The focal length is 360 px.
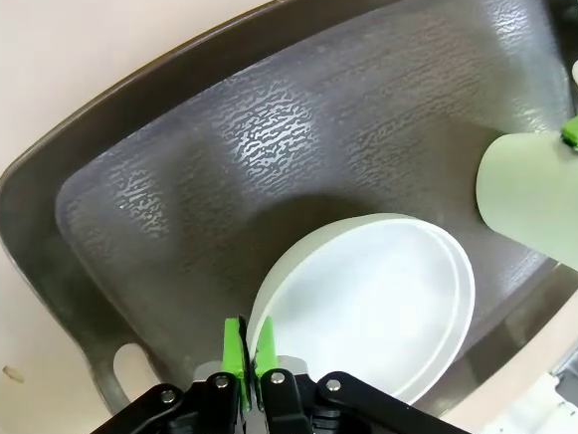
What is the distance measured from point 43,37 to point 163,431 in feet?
0.555

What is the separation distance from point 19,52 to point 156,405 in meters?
0.163

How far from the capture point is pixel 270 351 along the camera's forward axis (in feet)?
0.384

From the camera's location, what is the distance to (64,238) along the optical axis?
15.2cm

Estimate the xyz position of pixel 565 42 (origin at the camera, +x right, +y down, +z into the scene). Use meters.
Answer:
(0.217, -0.136, 0.198)

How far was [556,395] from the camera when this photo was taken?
412 mm

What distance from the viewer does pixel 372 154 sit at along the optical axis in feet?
0.595

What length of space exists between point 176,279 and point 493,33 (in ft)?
0.779

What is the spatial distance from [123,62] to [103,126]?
3.2 cm

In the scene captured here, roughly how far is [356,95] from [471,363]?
8.71 inches

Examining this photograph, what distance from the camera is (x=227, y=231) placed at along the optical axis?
17.3cm

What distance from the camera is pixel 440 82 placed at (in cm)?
18.2

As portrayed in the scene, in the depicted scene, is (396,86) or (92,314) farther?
(396,86)

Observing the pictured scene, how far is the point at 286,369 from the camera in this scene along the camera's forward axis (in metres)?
0.107

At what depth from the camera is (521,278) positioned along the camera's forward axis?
245 millimetres

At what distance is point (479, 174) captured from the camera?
202mm

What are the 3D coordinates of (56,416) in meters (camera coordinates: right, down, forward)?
(-0.154, 0.133, 0.179)

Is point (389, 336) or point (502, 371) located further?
point (502, 371)

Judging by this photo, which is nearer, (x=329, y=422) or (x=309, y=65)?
(x=329, y=422)

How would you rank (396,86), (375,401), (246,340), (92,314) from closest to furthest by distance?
(375,401) → (246,340) → (92,314) → (396,86)

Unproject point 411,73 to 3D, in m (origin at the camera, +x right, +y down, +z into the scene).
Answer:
(0.066, -0.077, 0.175)

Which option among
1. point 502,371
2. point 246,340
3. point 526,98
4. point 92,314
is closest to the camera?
point 246,340

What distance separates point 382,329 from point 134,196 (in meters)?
0.137
